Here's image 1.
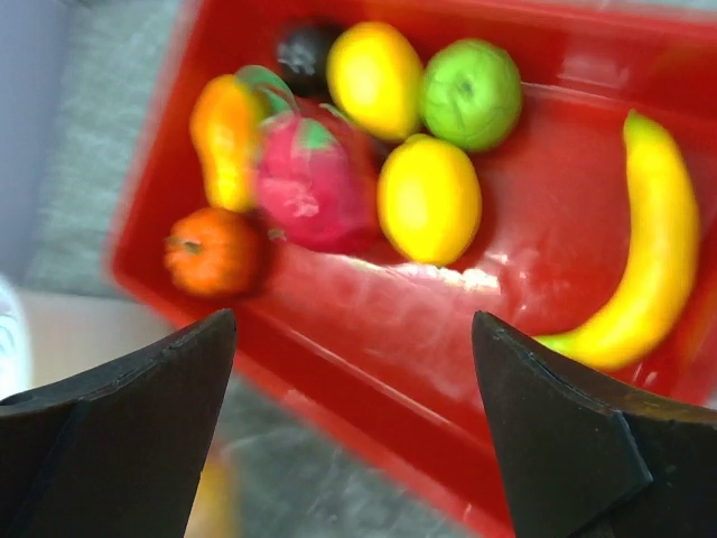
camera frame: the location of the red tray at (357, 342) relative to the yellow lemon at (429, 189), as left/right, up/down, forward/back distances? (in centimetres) left: 4.8, then down: 11.0, then forward: 7.9
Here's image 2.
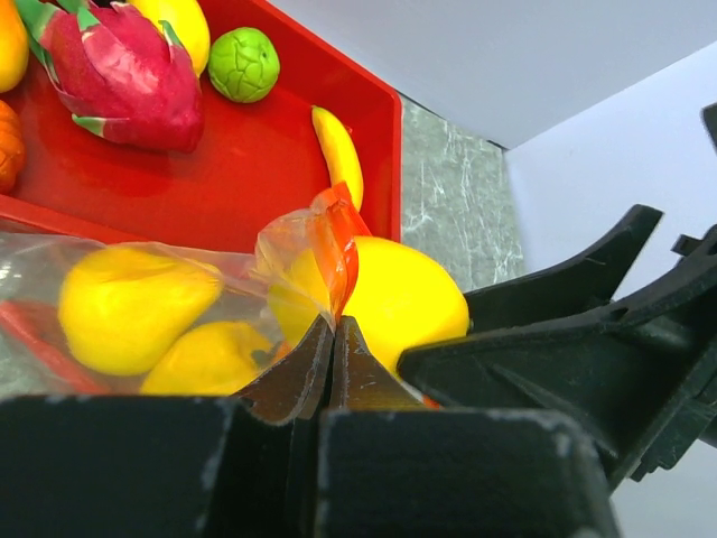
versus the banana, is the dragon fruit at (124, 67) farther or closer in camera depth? closer
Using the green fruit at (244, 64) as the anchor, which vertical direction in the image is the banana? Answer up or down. down
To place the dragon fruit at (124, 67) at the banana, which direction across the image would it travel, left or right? right
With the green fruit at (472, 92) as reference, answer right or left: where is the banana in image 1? right
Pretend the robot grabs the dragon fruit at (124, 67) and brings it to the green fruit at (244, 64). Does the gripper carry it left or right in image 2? right
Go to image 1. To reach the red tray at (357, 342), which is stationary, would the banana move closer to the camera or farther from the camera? farther
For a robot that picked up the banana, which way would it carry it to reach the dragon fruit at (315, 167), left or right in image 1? left
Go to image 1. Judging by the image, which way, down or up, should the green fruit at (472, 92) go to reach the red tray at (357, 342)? down
